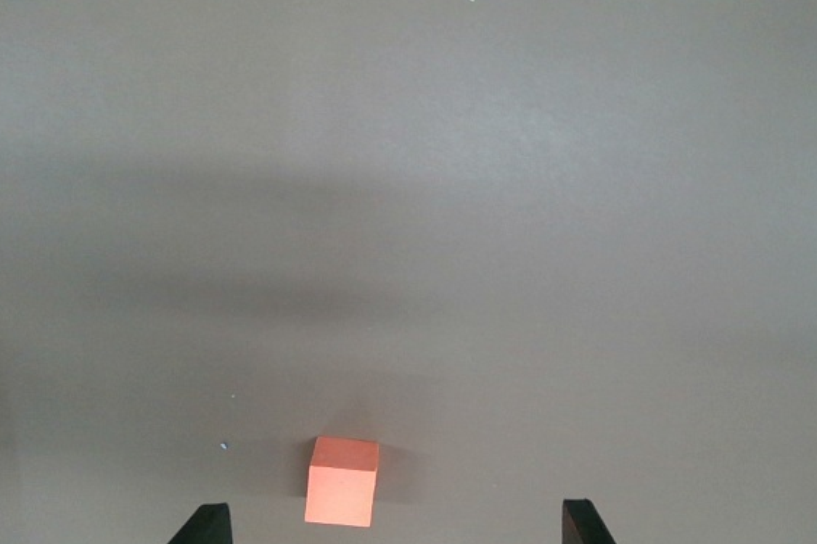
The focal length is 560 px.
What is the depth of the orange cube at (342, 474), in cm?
51.5
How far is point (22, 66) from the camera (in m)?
0.466
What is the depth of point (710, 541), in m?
0.630
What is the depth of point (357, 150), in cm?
49.9
